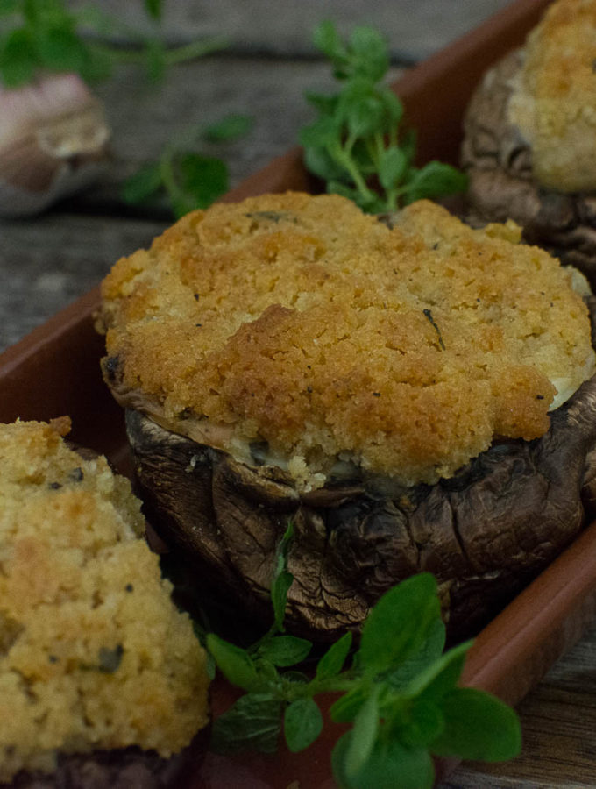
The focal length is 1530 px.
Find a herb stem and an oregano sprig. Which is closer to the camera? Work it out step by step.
Herb stem: at (194, 51), depth ~ 39.2 cm
Oregano sprig: at (366, 130), depth ~ 29.9 cm
Comparison: 29.9 < 39.2
Closer: oregano sprig
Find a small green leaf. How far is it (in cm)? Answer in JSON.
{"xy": [399, 623], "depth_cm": 20.0}
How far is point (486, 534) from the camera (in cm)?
22.2
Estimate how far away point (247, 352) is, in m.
0.226
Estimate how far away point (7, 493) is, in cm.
21.5
